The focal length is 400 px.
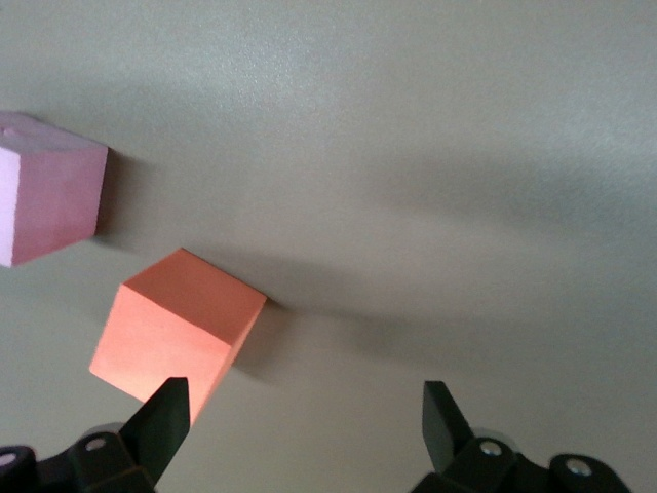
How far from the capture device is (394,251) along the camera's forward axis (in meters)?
0.23

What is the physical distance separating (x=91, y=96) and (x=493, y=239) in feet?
0.79

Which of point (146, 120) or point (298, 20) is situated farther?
point (146, 120)

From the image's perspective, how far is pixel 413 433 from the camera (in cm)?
26.0

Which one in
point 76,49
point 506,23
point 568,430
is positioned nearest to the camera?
point 506,23

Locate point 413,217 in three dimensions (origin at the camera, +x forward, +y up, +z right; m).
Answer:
(0.218, 0.018, 0.045)

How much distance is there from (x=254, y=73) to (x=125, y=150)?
3.54 inches

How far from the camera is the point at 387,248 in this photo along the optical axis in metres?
0.23

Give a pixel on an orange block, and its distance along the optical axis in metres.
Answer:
(175, 333), 0.193 metres

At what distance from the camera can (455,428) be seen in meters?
0.12

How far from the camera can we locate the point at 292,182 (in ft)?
0.73

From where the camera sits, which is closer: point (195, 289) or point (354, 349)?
point (195, 289)

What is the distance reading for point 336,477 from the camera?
0.918 ft

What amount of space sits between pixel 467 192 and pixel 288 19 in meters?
0.13

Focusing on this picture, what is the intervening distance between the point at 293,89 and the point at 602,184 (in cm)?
16.5

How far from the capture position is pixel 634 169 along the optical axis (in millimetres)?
196

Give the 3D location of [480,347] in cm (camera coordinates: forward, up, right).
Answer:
(23.5, -5.7, 8.9)

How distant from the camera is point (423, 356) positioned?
243 millimetres
